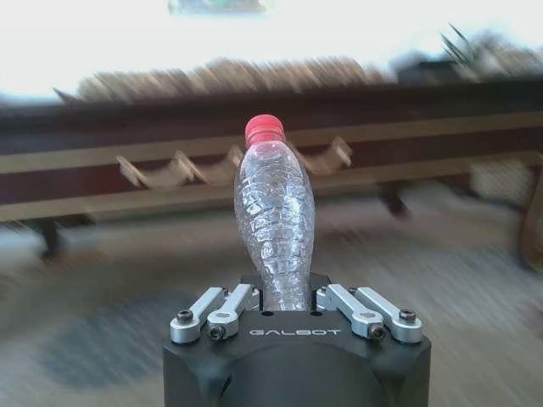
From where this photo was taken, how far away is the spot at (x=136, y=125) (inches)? About 24.4 in from the camera.
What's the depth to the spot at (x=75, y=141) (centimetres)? The camera is 61.2 cm from the spot at (x=75, y=141).
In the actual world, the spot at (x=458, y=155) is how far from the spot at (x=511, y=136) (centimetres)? About 14.4 cm apart.
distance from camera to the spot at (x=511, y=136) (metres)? That's 0.791 m.
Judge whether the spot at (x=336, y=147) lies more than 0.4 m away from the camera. Yes.
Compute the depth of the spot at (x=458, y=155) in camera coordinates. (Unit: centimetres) Its depth is about 77.9 cm.
